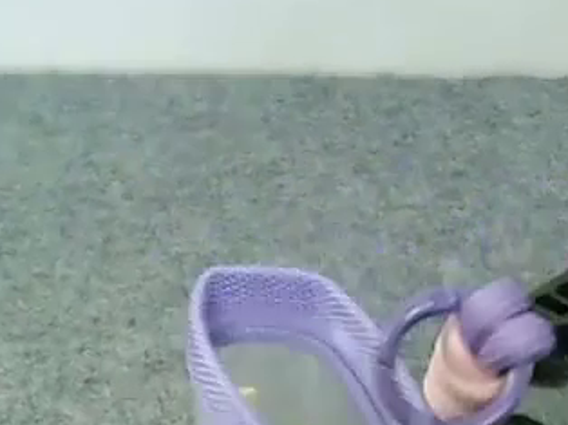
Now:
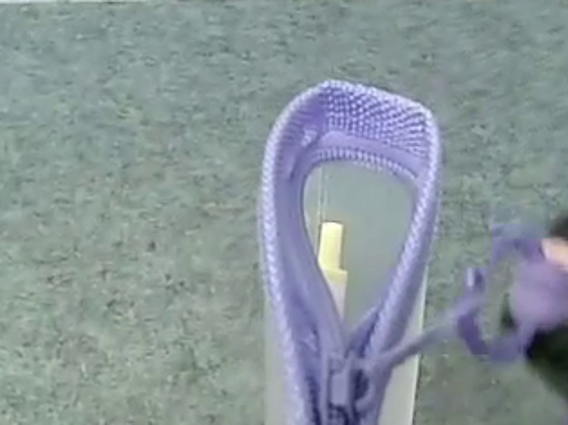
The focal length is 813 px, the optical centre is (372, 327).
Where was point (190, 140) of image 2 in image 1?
[173, 215]
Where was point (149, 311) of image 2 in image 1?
[126, 390]
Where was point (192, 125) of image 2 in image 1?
[175, 201]
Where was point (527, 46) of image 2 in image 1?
[506, 128]
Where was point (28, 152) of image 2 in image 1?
[9, 225]
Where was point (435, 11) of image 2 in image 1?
[417, 93]
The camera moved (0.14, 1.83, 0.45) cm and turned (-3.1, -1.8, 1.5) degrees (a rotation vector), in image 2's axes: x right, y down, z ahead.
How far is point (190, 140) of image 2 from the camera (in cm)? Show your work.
In image 1: (173, 215)
Lens distortion: small
Without the rotation = (173, 215) rotated by (3.1, 1.8, -1.5) degrees = (195, 176)
Disparity in y = 176 − 140 = 36 px
Pixels from centre = 176 − 327 = -151 px
Depth = (focal length × move down − pixels from centre × move ahead) ÷ disparity = (813 × 1.83 − (-151) × 0.45) ÷ 36 = (1487.79 − (-67.95)) ÷ 36 = 1555.74 ÷ 36 = 43.2 cm
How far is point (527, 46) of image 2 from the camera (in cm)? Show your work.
In image 1: (506, 128)
Lens distortion: small
Without the rotation = (506, 128) rotated by (3.1, 1.8, -1.5) degrees = (529, 76)
Disparity in y = 76 − 46 = 30 px
Pixels from centre = 76 − 327 = -251 px
Depth = (focal length × move down − pixels from centre × move ahead) ÷ disparity = (813 × 1.83 − (-251) × 0.45) ÷ 30 = (1487.79 − (-112.95)) ÷ 30 = 1600.74 ÷ 30 = 53.4 cm
